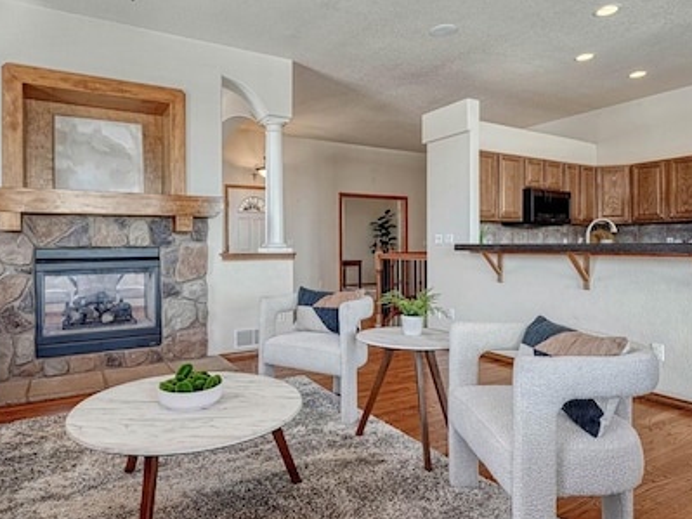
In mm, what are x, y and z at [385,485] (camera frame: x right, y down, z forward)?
(160, 959, 2116)

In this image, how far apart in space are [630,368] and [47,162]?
407 cm

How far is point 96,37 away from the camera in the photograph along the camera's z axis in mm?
3472

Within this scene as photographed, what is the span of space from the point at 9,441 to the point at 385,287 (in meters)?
5.15

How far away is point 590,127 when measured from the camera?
6.45 metres

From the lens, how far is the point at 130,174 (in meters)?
3.95

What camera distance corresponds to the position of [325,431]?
8.72ft

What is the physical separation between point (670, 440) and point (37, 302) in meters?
4.20

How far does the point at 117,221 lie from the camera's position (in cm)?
373

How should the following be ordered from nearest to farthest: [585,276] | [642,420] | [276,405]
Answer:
[276,405] → [642,420] → [585,276]

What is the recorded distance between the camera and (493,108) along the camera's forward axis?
6216 mm

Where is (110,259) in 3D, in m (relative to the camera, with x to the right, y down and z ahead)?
(-1.94, -0.01, 3.73)

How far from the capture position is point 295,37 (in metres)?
3.83

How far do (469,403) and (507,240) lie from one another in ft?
15.4

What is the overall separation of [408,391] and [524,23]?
2.97 m

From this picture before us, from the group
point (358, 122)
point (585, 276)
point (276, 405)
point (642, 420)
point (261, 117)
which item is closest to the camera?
point (276, 405)

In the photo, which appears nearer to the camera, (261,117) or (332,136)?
(261,117)

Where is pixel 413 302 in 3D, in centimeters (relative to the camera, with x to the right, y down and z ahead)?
(36, 23, 267)

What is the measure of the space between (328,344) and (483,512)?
123 centimetres

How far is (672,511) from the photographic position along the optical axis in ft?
6.71

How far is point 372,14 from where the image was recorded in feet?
11.4

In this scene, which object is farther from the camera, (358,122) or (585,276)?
(358,122)

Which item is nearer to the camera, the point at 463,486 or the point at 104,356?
the point at 463,486
